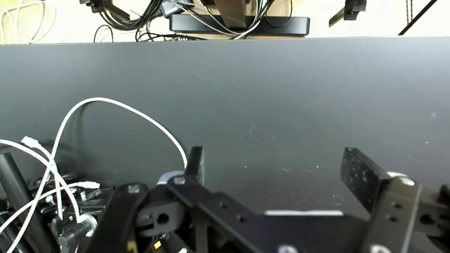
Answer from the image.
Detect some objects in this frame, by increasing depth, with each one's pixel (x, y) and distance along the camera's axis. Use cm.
- white cable: [31, 142]; 44.7 cm
- white cable: [89, 185]; 46.5 cm
- black monitor stand: [232, 15]; 104.3 cm
- black cable: [116, 22]; 130.3 cm
- white cable: [20, 40]; 149.5 cm

